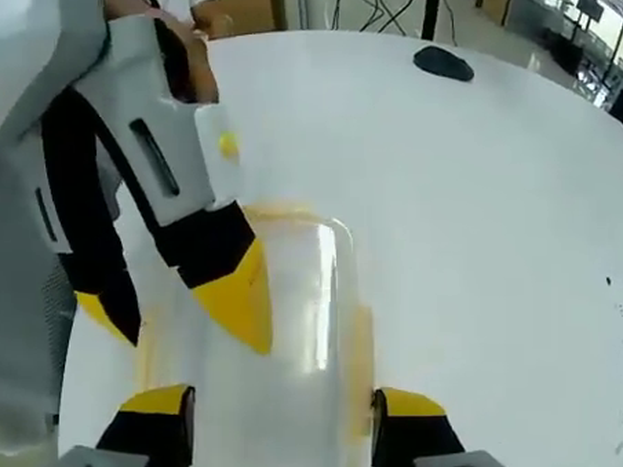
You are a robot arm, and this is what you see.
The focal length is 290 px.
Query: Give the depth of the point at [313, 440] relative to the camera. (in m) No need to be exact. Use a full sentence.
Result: The distance between the lens and the point at [313, 440] is 0.16 metres.
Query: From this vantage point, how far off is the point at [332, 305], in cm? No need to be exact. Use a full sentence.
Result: The distance from the camera to the point at [332, 305] is 21 centimetres.
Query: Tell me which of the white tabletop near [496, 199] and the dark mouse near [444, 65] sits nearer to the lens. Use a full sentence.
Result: Of the white tabletop near [496, 199] and the dark mouse near [444, 65], nearest the camera position is the white tabletop.
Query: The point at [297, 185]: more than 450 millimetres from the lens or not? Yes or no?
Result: No.
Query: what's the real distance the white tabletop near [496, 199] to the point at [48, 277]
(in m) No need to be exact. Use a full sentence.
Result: Measured in 3D, the distance from the white tabletop near [496, 199] to the point at [48, 277] is 0.49 metres.
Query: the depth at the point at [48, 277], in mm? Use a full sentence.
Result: In camera coordinates, the point at [48, 277] has a depth of 211 millimetres.
